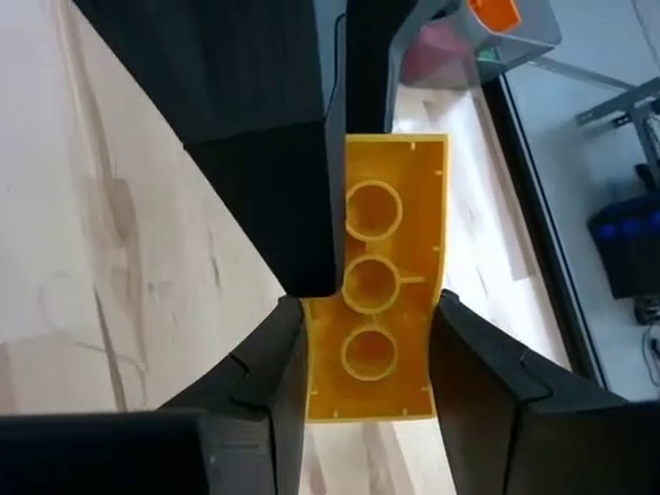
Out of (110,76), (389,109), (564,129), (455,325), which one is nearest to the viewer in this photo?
(455,325)

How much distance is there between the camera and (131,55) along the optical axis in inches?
2.56

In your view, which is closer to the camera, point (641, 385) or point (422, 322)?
point (422, 322)

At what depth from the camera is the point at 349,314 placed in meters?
0.103

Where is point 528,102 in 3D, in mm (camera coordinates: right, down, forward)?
(1110, -811, 2481)

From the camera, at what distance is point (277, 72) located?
6.7 cm

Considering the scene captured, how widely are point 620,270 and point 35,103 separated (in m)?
2.715

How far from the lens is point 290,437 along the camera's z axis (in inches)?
3.17

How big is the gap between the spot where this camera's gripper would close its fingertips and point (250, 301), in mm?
137

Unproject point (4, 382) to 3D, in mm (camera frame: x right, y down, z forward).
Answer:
(-123, 51, 167)

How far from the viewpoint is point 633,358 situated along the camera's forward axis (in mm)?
2332

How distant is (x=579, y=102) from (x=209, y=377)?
3408 millimetres

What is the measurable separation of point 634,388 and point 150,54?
2.809m

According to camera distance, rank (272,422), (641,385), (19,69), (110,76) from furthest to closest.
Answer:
(641,385) → (110,76) → (19,69) → (272,422)

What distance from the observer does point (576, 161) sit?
259.8cm

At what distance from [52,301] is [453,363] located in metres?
0.169

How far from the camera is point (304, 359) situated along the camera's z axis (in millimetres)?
92

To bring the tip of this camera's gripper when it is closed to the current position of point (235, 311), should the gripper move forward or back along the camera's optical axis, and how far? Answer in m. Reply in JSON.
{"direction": "forward", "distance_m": 0.120}

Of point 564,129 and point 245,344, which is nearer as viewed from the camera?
point 245,344

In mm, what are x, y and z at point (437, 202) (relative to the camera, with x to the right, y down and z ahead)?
(24, -10, 99)

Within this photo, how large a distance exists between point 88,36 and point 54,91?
38 millimetres

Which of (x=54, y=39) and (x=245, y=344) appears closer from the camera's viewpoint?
(x=245, y=344)

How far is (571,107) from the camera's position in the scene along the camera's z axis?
2777 millimetres

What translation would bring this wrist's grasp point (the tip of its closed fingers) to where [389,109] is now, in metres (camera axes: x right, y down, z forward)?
(0.006, -0.055, 0.012)

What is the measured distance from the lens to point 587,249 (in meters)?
2.366

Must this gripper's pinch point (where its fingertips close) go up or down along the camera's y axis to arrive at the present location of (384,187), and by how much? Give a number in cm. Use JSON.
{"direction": "up", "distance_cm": 3.0}

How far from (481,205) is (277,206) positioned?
1.089 feet
